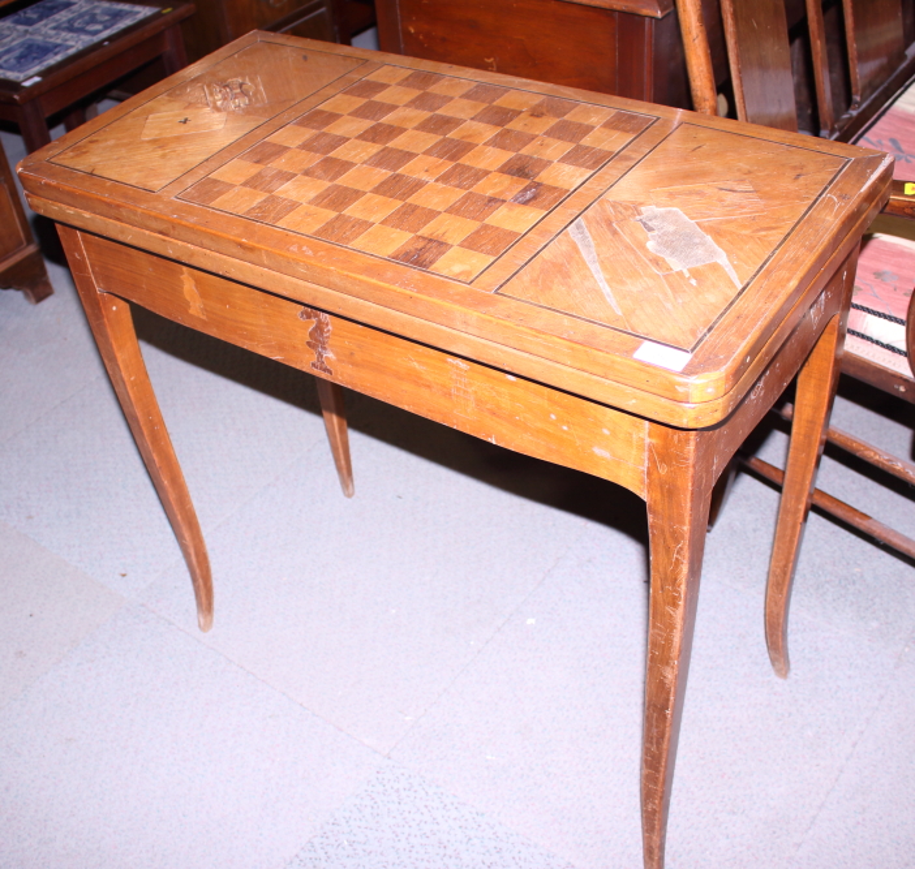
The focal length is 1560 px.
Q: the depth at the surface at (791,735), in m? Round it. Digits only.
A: 1.8
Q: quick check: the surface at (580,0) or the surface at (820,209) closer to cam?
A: surface at (820,209)
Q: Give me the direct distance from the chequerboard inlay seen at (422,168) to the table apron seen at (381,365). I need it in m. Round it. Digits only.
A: 0.2
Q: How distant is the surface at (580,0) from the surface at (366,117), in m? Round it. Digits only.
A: 0.5
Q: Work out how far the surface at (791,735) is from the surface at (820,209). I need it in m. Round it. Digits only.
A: 0.7
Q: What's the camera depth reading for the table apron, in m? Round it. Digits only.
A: 1.4
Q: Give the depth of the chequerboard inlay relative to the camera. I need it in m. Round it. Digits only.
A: 1.5
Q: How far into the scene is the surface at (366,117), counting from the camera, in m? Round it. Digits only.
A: 1.6
